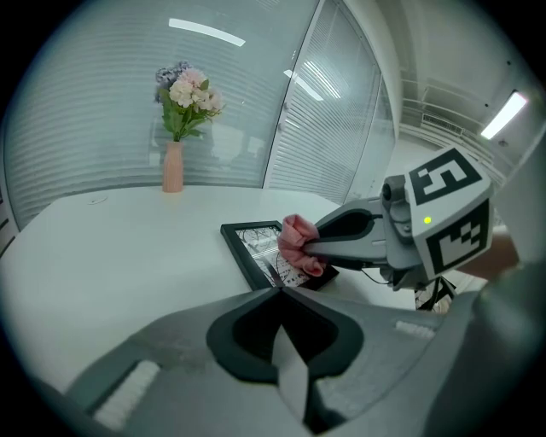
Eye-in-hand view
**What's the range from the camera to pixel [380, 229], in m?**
Depth: 0.10 metres.

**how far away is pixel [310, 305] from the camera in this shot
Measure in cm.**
I'd estimate 7 centimetres.

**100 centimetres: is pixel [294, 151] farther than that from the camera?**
No.

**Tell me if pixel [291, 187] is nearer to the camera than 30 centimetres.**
No.

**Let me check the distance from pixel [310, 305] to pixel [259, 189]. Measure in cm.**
I get 50 centimetres.

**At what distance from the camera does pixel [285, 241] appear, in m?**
The depth is 0.16 metres.

